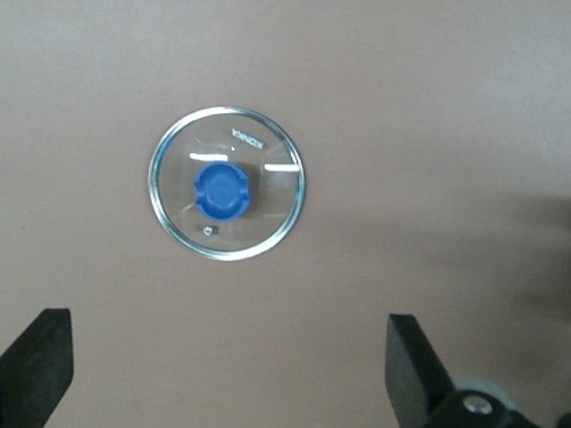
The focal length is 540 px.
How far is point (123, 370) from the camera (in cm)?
62.4
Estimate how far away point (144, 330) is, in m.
0.62
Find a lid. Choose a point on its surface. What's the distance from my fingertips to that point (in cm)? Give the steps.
Where the fingertips would meet: pixel (230, 344), depth ≈ 16.4 cm
Lid: pixel (266, 206), depth ≈ 59.8 cm
Forward = object depth - fingertip depth = 59.8 - 16.4 = 43.4 cm
Right of the fingertips ≈ 1.4 cm
Down from the fingertips ≈ 0.9 cm
Total distance = √(forward² + right² + down²) = √(43.4² + 1.4² + 0.9²) = 43.4 cm
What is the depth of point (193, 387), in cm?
62.3
